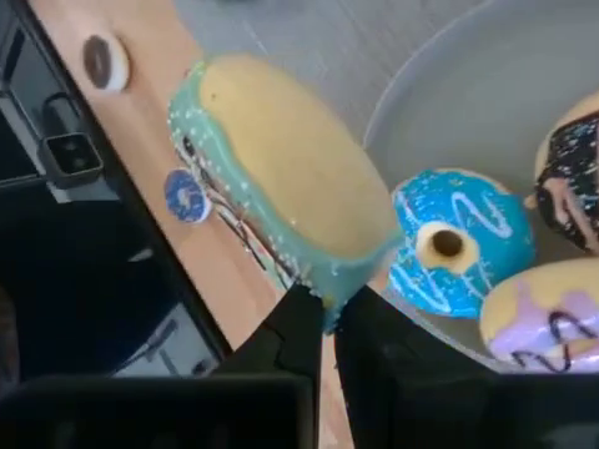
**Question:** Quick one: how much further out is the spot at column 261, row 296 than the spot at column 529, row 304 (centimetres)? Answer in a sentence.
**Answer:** The depth offset of the spot at column 261, row 296 relative to the spot at column 529, row 304 is 19.3cm.

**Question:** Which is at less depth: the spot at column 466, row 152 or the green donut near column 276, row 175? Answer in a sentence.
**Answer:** Comparing the spot at column 466, row 152 and the green donut near column 276, row 175, the smaller distance from the camera belongs to the green donut near column 276, row 175.

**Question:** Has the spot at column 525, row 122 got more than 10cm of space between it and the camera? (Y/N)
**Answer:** Y

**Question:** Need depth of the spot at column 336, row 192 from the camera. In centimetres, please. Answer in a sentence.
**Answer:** From the viewpoint of this photo, the spot at column 336, row 192 is 9.3cm away.

